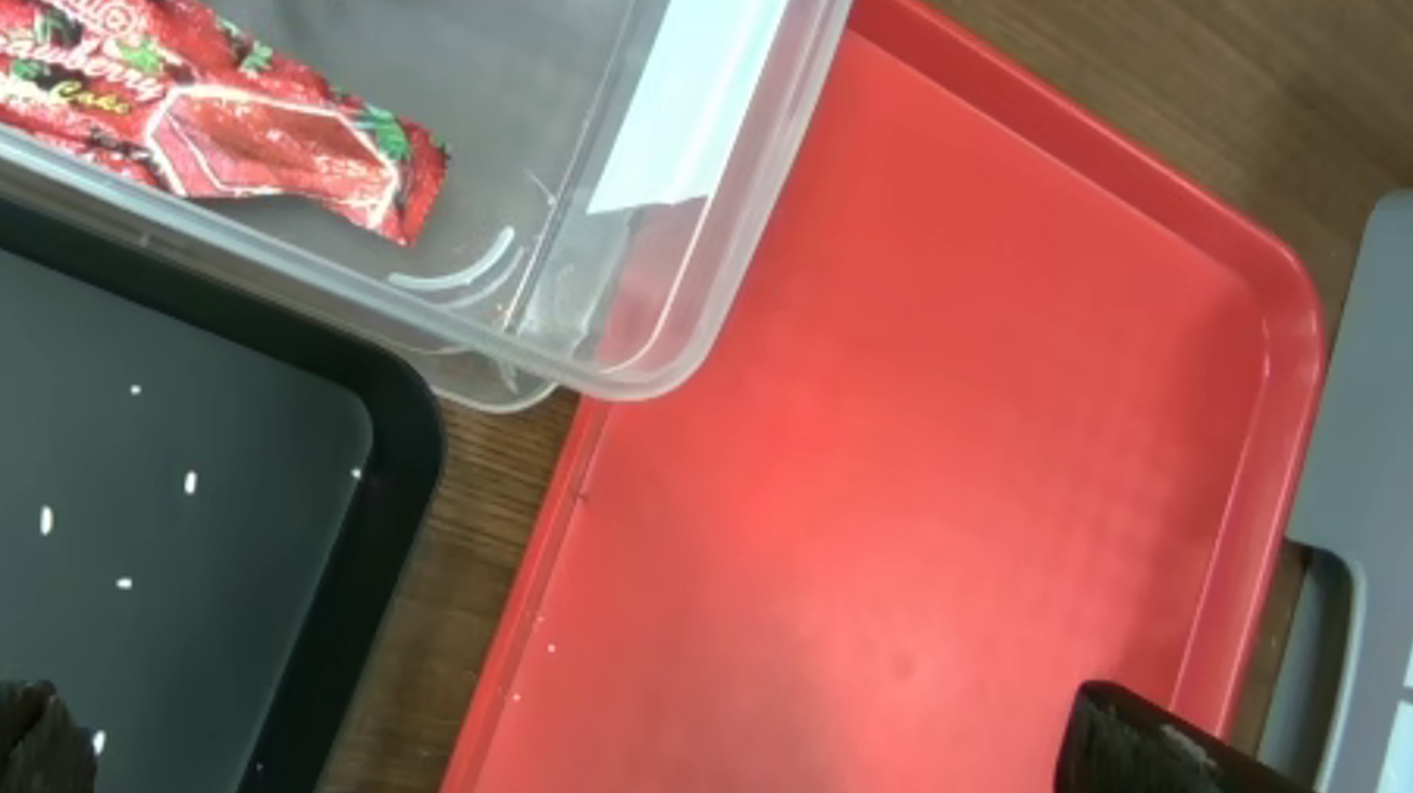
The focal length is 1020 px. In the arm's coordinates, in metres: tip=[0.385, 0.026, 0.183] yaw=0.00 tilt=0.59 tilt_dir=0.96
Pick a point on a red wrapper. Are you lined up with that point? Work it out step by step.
Red wrapper: at (14, 17)
Spot straight below the gripper: (315, 508)
Offset right in the image ≈ -0.073 m
Offset up in the image ≈ 0.119 m
Image right, in the arm's axes = (cos(yaw), sin(yaw)) = (cos(0.00), sin(0.00)) = (1.000, 0.000)
Image up, in the arm's axes = (-sin(yaw), cos(yaw)) = (0.000, 1.000)
Move = offset right * image right + offset up * image up = -0.073 * (1.000, 0.000) + 0.119 * (0.000, 1.000) = (-0.073, 0.119) m
Goal = tip + move = (0.385, 0.026) + (-0.073, 0.119) = (0.312, 0.145) m
Length of the move = sqrt((-0.073)^2 + 0.119^2) = 0.140 m
Lined up (within 0.02 m)? 0.140 >= 0.02, so no
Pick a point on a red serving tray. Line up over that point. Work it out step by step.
Red serving tray: at (932, 518)
Spot straight below the gripper: (315, 508)
Offset right in the image ≈ 0.208 m
Offset up in the image ≈ -0.010 m
Image right, in the arm's axes = (cos(yaw), sin(yaw)) = (cos(0.00), sin(0.00)) = (1.000, 0.000)
Image up, in the arm's axes = (-sin(yaw), cos(yaw)) = (0.000, 1.000)
Move = offset right * image right + offset up * image up = 0.208 * (1.000, 0.000) + (-0.010) * (0.000, 1.000) = (0.208, -0.010) m
Goal = tip + move = (0.385, 0.026) + (0.208, -0.010) = (0.593, 0.016) m
Length of the move = sqrt(0.208^2 + (-0.010)^2) = 0.208 m
Lined up already (within 0.02 m)? 0.208 >= 0.02, so no
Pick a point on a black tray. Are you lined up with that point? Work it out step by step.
Black tray: at (42, 321)
Spot straight below the gripper: (315, 508)
Offset right in the image ≈ -0.067 m
Offset up in the image ≈ 0.049 m
Image right, in the arm's axes = (cos(yaw), sin(yaw)) = (cos(0.00), sin(0.00)) = (1.000, 0.000)
Image up, in the arm's axes = (-sin(yaw), cos(yaw)) = (0.000, 1.000)
Move = offset right * image right + offset up * image up = -0.067 * (1.000, 0.000) + 0.049 * (0.000, 1.000) = (-0.067, 0.049) m
Goal = tip + move = (0.385, 0.026) + (-0.067, 0.049) = (0.318, 0.075) m
Length of the move = sqrt((-0.067)^2 + 0.049^2) = 0.083 m
Lined up (within 0.02 m)? 0.083 >= 0.02, so no
